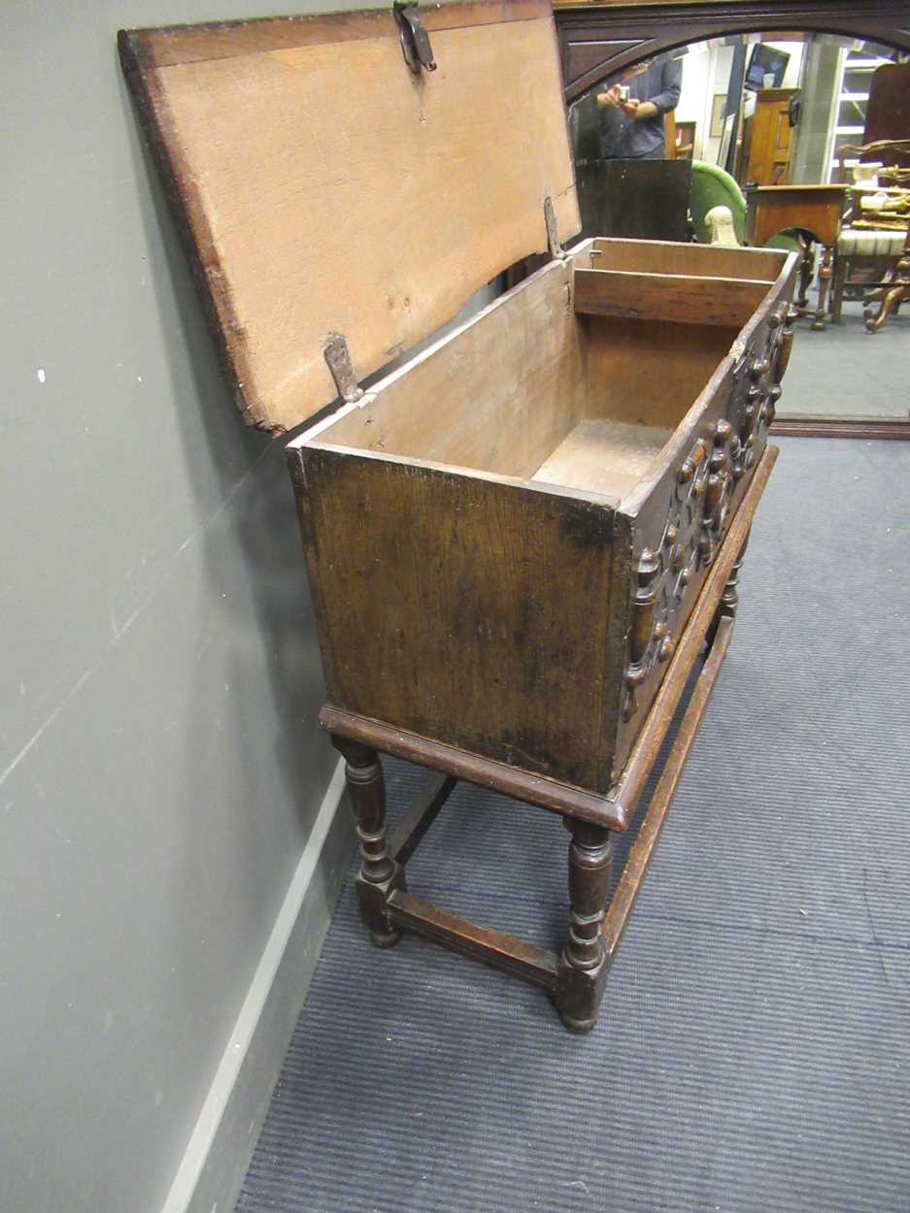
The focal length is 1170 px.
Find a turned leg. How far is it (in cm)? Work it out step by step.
Position in the image: (370, 838)
Edges: (355, 741), (385, 945)
Span in pixels = √((385 - 355)² + (945 - 741)²) = 206 px
Real span ≈ 32.9 cm
Distance from the camera = focal length × real span / span in pixels = 1170 × 32.9 / 206 = 186.9 cm
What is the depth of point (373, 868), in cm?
190.2
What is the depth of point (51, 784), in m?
1.270
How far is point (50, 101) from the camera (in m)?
1.217
